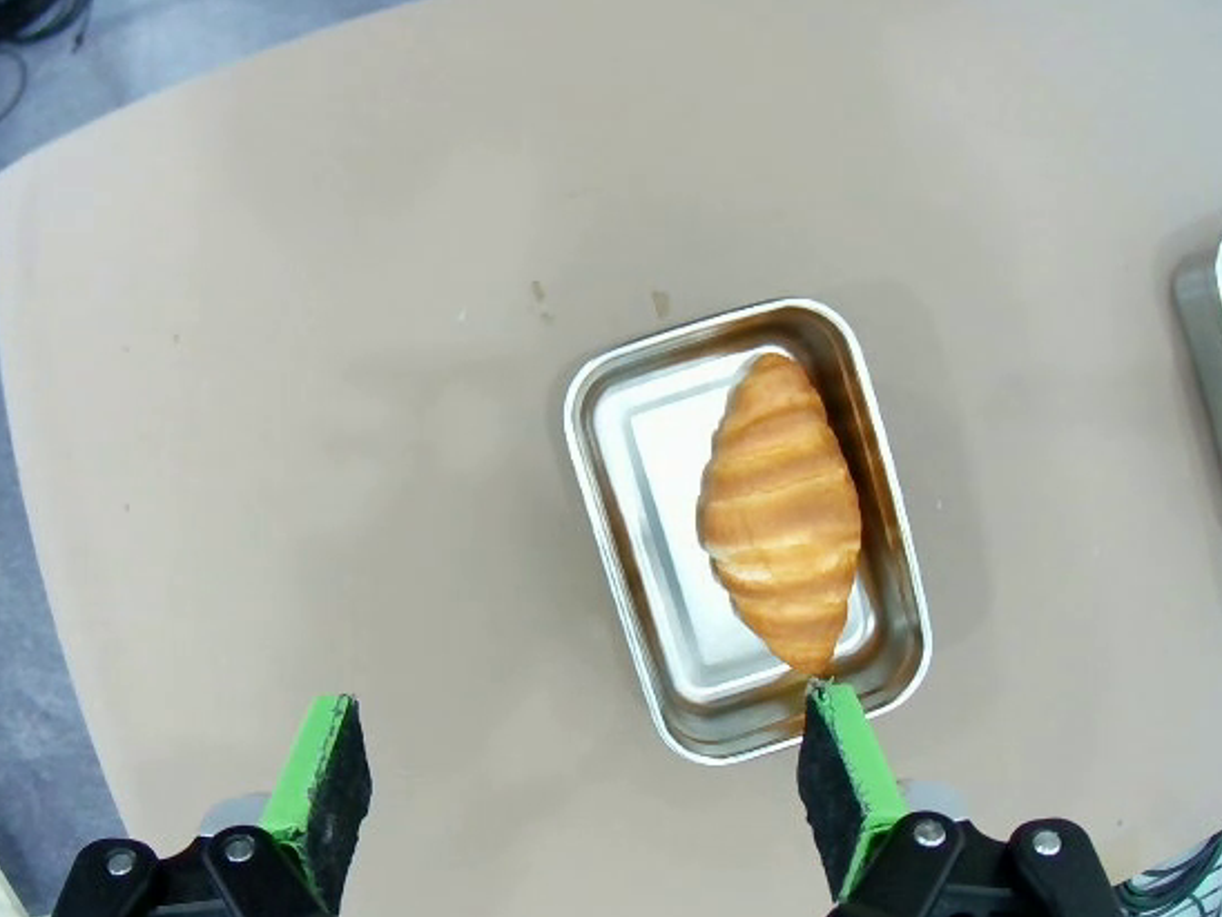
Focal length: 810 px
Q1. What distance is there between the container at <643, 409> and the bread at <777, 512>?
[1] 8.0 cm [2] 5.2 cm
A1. [1] 8.0 cm

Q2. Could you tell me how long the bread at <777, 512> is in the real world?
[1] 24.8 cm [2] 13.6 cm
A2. [2] 13.6 cm

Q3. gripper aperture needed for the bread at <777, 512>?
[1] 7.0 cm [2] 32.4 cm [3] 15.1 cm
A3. [1] 7.0 cm

